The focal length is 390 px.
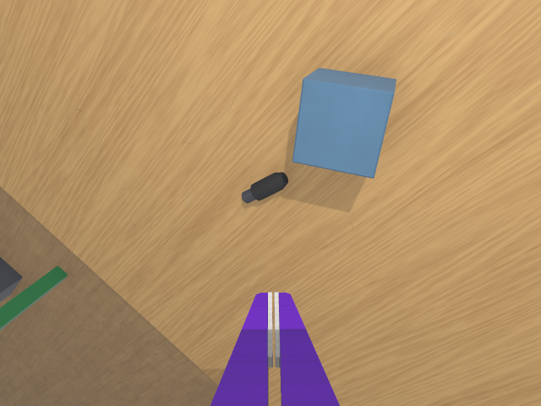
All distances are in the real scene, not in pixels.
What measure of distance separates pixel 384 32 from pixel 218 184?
0.626 ft

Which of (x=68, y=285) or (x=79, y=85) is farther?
(x=68, y=285)

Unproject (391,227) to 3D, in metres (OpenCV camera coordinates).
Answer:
(0.104, 0.021, 0.335)

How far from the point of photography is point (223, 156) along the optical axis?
1.165 ft

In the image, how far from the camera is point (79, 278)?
1.550 metres

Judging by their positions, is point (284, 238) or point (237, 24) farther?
point (284, 238)

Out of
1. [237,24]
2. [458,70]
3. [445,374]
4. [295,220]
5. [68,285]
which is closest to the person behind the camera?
[458,70]

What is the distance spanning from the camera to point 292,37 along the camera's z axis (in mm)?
294

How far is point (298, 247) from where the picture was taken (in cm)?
37.3

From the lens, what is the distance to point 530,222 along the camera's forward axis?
29.9 centimetres

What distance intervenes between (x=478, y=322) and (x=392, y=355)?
9.1cm

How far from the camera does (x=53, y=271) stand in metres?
1.526

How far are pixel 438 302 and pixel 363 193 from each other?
12.4 centimetres

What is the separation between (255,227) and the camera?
0.378 metres

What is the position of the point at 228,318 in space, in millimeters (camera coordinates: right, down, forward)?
(-48, 131, 442)

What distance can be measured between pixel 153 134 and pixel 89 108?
0.233 ft

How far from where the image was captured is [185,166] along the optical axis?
1.220ft

